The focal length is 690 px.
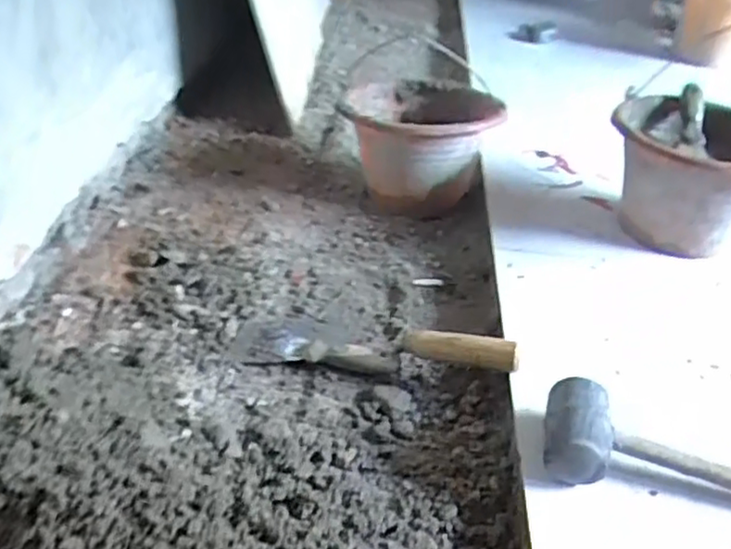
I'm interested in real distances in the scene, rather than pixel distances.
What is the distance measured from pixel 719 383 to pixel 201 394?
58.1 centimetres

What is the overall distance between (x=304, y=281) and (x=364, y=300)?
0.094 metres

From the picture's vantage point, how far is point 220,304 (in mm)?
891

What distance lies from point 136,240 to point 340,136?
52.4 centimetres

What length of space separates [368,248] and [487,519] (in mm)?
507

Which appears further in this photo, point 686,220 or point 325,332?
point 686,220

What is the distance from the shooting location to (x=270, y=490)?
625mm

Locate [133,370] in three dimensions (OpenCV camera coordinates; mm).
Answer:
(-261, 108, 784)

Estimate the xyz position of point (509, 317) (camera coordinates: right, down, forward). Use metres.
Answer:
(0.183, 0.055, 0.871)

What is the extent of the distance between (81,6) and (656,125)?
0.863 m

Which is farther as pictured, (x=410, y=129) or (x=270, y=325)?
(x=410, y=129)

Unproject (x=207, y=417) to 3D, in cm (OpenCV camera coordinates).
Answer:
(-16.6, 15.0, 72.6)

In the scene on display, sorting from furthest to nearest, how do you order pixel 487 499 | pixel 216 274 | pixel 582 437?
pixel 216 274
pixel 487 499
pixel 582 437

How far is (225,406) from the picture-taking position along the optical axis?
2.447 ft

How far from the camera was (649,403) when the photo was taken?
2.405 feet

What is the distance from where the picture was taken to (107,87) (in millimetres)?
1027

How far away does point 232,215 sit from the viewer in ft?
3.605

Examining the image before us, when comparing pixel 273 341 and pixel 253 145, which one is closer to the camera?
pixel 273 341

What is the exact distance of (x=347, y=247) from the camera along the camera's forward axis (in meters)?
1.059

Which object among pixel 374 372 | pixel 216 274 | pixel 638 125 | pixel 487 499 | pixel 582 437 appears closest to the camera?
pixel 582 437

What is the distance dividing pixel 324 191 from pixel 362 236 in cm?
15.1

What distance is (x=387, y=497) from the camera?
0.638 m

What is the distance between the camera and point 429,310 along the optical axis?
0.922m
